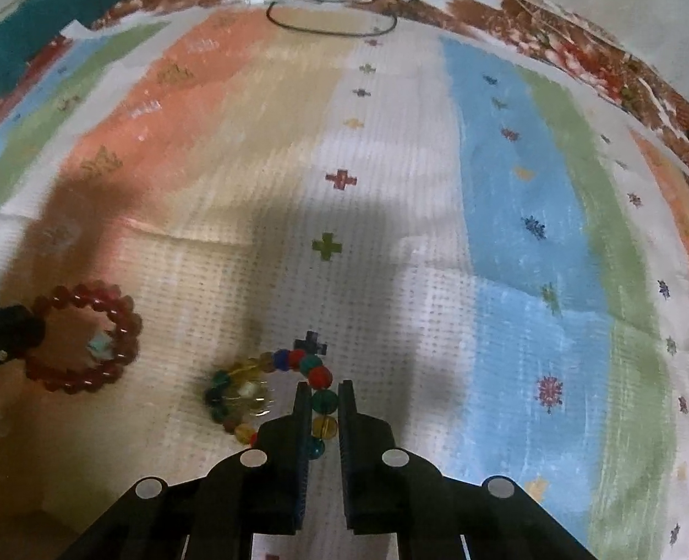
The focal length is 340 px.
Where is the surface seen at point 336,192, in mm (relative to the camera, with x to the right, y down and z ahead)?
(-5, -54, 206)

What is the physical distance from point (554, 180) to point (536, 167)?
2.0cm

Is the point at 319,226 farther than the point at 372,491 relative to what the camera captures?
Yes

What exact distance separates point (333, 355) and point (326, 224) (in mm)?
77

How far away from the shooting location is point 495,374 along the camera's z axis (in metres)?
0.160

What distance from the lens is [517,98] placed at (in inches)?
12.22

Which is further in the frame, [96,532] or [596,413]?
[596,413]

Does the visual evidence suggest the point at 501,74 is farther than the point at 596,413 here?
Yes

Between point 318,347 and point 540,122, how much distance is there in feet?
1.091

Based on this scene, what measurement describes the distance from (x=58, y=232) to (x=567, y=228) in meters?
0.375

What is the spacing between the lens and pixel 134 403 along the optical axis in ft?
0.452

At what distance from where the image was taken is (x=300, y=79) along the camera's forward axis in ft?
0.880

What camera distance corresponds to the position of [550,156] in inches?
10.44

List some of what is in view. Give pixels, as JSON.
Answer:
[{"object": "multicoloured bead bracelet", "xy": [271, 387]}]

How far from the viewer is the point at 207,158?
0.213 metres

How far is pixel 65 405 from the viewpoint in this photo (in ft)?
0.419

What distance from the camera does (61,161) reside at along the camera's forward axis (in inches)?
7.98

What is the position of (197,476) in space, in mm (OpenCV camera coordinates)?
(-68, 90, 127)
